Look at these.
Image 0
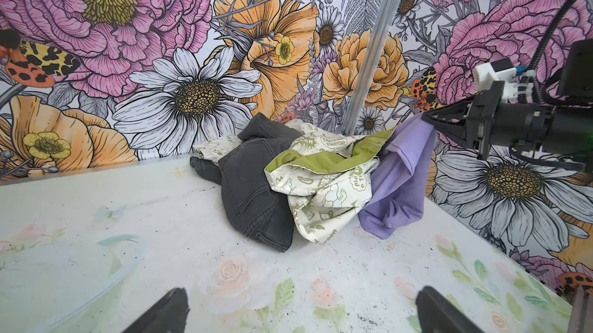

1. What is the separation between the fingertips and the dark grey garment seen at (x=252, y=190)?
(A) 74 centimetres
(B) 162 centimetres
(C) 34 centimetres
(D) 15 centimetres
C
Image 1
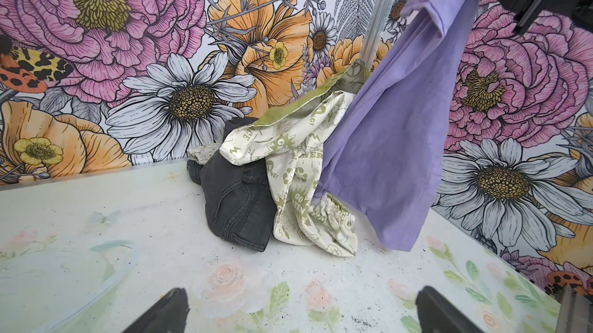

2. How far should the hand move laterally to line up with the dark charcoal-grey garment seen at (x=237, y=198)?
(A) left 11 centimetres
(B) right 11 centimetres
A
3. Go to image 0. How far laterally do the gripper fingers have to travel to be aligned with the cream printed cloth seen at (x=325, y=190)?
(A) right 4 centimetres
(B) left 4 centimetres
A
